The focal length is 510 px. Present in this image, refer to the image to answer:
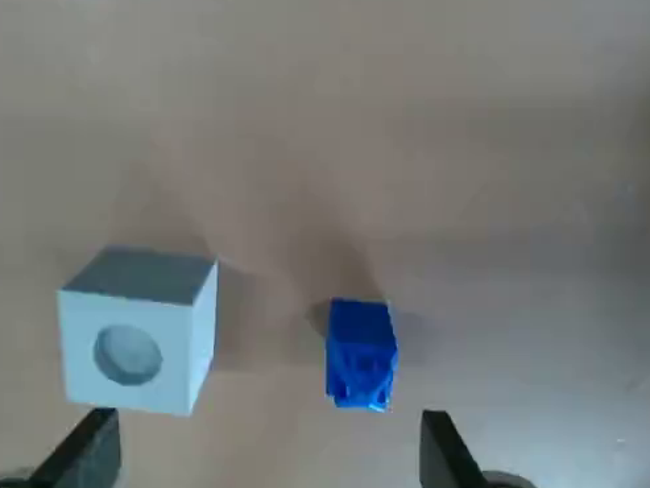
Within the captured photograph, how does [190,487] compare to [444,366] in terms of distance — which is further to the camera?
[190,487]

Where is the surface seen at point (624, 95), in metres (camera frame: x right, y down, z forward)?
(0.203, -0.101, 0.357)

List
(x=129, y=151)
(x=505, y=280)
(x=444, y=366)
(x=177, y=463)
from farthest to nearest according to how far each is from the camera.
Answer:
(x=177, y=463), (x=444, y=366), (x=505, y=280), (x=129, y=151)

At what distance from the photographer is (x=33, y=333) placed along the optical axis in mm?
428

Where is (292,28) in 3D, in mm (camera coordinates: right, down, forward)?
(-22, -145, 344)

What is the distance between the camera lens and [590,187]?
38.0 cm

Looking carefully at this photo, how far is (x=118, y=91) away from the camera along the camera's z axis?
358 mm

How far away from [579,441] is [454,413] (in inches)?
4.55

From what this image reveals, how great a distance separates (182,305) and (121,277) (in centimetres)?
5.9

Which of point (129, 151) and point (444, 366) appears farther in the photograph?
point (444, 366)

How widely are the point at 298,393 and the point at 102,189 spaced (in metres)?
0.236

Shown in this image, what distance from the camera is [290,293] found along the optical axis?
0.412 m

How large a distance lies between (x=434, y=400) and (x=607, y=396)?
0.145 m

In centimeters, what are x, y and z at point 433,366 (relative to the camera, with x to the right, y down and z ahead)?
(9.1, 10.3, 43.4)

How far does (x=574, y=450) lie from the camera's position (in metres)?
0.462

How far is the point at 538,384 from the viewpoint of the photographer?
17.25 inches

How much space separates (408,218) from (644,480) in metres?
0.337

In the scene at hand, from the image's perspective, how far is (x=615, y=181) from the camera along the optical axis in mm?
378

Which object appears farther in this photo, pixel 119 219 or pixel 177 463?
pixel 177 463

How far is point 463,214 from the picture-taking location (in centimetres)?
38.8

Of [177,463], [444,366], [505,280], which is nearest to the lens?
[505,280]

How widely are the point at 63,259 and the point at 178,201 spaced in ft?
0.365

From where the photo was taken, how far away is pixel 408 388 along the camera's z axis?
1.450 feet
